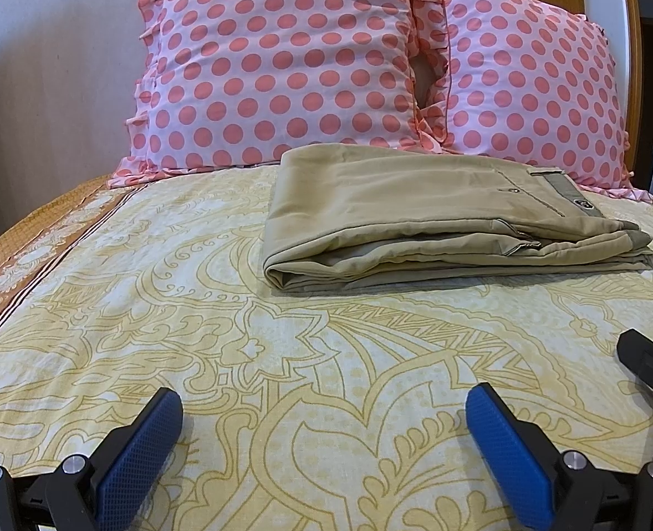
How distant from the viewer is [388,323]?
0.155 meters

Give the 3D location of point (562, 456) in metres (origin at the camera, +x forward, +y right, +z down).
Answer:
(0.060, 0.059, 0.046)

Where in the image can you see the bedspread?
(226, 353)

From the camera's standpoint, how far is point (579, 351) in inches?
5.11

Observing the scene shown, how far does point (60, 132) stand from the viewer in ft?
1.719

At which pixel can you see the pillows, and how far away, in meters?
(282, 59), 0.420 meters

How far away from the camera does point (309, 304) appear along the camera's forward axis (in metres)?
0.168

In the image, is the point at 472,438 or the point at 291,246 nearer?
the point at 472,438

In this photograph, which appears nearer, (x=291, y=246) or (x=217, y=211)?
(x=291, y=246)

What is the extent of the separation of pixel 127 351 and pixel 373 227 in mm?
137

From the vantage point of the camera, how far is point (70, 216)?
1.132 feet

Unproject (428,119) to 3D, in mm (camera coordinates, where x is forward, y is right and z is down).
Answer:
(520, 170, -248)

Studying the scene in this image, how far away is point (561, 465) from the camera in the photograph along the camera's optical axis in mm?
57

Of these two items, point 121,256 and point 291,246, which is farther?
point 121,256

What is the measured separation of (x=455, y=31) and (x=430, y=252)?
50.7cm

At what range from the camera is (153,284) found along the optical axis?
0.187 metres

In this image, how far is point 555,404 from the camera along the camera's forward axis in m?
0.105

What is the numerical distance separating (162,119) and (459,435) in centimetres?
52.0

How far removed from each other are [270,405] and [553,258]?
183 mm
